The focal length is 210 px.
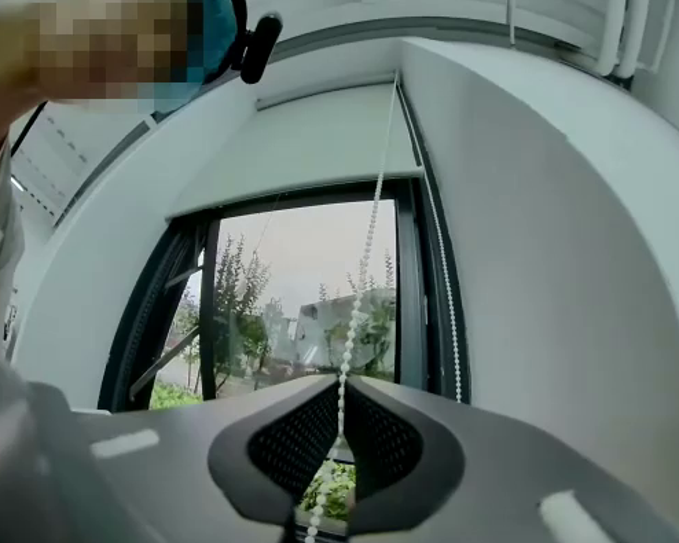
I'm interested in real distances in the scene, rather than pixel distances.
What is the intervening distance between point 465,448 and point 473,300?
21.5 cm

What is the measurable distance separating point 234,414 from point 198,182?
0.788m

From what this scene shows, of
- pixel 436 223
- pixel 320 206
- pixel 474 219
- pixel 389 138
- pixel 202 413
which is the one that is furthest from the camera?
pixel 320 206

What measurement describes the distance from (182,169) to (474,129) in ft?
2.643

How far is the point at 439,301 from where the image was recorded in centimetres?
26.3

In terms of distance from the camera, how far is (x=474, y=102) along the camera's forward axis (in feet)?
0.505

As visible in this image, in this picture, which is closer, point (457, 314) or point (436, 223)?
point (457, 314)

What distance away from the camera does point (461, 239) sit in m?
0.258

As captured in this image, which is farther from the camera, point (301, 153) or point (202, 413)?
point (301, 153)

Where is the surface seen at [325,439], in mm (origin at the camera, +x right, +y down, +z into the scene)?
(-7, 79, 82)

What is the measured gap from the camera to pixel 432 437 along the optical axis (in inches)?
1.86

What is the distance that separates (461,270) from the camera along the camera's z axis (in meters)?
0.263

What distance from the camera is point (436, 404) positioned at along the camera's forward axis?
65 millimetres

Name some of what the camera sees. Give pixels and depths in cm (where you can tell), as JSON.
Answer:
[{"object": "window", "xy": [305, 290]}, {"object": "roller blind", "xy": [305, 143], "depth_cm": 55.3}]

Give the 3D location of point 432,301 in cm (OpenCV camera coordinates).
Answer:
(13.7, 4.4, 28.9)

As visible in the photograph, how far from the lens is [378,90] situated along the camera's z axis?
0.729 m

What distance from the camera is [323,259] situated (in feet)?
1.933

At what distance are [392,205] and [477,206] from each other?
392 mm
